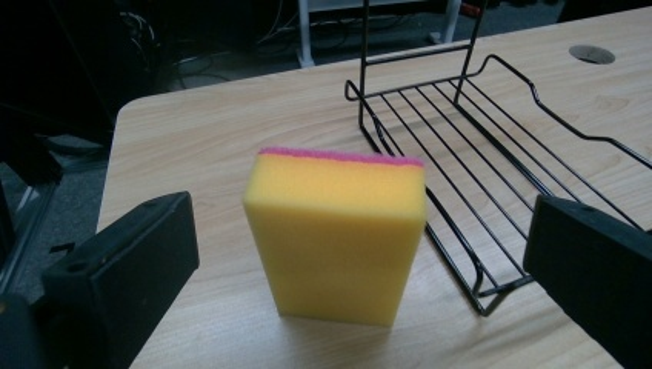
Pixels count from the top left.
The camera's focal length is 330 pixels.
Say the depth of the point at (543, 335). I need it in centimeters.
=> The camera is 19.3 cm from the point at (543, 335).
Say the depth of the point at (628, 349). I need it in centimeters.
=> The camera is 6.5 cm from the point at (628, 349).
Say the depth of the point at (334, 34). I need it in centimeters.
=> The camera is 189.4 cm from the point at (334, 34).
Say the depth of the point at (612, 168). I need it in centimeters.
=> The camera is 28.0 cm from the point at (612, 168).
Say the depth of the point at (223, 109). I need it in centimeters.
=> The camera is 34.7 cm from the point at (223, 109).
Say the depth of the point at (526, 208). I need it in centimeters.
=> The camera is 25.5 cm from the point at (526, 208).
